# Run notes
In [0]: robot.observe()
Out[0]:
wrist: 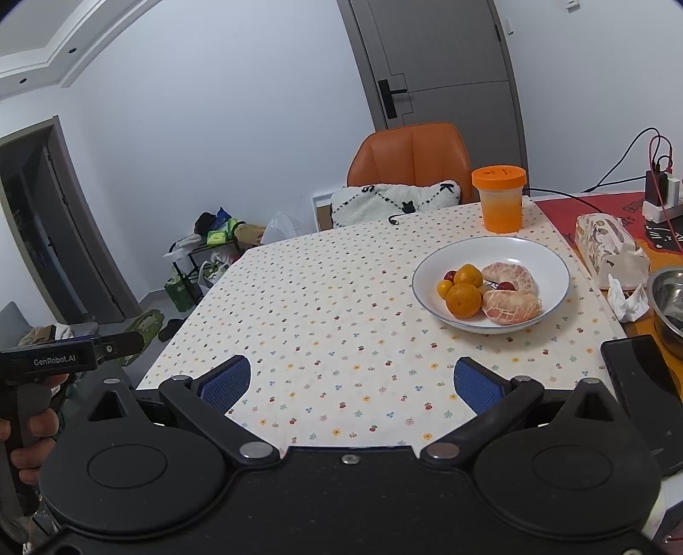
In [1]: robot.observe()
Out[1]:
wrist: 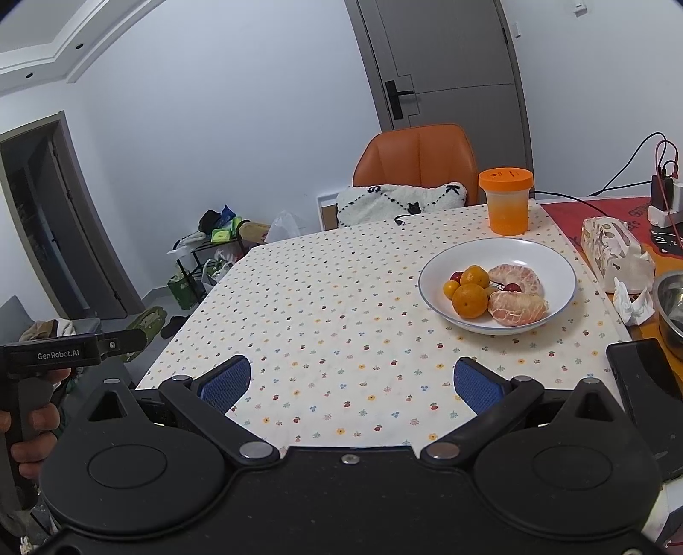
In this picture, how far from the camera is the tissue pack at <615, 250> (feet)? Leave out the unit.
1
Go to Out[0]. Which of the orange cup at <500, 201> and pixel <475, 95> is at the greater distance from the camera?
pixel <475, 95>
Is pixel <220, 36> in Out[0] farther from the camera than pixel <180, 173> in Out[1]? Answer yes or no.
No
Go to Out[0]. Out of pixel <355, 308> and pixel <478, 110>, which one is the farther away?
pixel <478, 110>
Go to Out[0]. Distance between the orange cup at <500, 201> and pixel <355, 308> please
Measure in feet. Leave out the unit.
1
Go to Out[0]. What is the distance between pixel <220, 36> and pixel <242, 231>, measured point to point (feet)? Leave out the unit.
4
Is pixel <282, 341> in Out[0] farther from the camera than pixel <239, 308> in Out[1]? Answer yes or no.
No
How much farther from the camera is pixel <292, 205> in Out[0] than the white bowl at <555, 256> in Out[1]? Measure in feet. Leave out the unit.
5
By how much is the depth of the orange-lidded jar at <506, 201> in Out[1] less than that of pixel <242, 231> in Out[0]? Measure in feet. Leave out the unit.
5
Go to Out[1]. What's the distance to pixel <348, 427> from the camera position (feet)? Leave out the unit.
1
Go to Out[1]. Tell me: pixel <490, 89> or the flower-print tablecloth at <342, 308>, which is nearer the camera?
flower-print tablecloth at <342, 308>
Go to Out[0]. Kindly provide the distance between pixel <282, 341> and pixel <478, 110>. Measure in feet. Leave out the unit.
6
